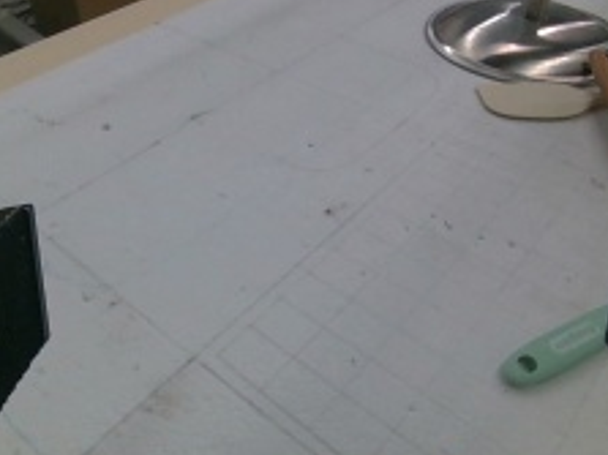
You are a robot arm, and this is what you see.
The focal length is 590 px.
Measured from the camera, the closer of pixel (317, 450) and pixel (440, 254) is pixel (317, 450).
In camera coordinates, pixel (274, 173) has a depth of 33 centimeters.
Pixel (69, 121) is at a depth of 36 centimeters.
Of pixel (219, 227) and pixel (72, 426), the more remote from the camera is pixel (219, 227).
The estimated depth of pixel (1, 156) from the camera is 33 centimeters.
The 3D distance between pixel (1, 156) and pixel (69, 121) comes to 5 centimeters.
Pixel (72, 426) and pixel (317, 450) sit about 9 centimeters from each other.
